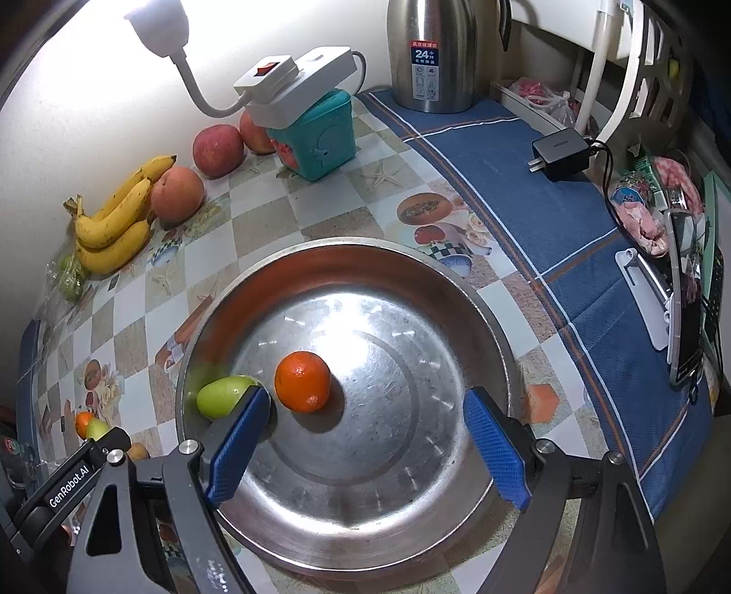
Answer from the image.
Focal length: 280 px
Is the point at (409, 130) more in the foreground than the point at (484, 378)?
no
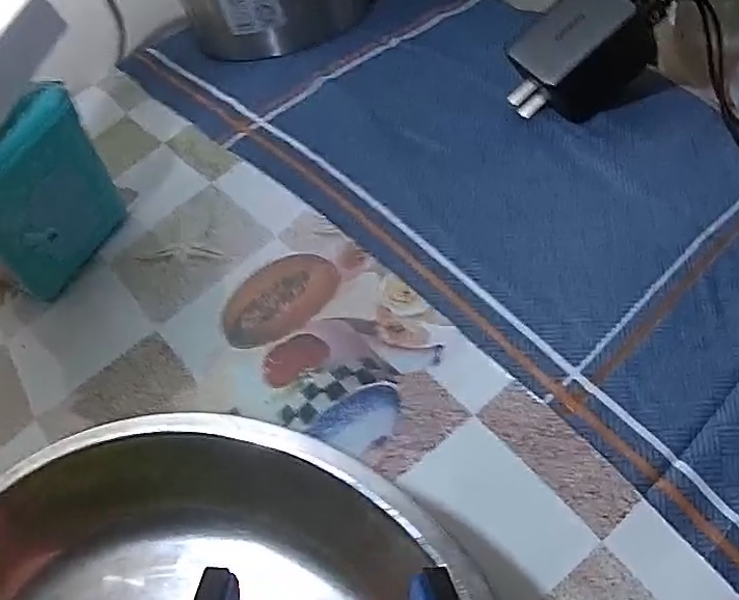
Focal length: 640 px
Is the point at (7, 322) more in the foreground than the point at (341, 478)?
no
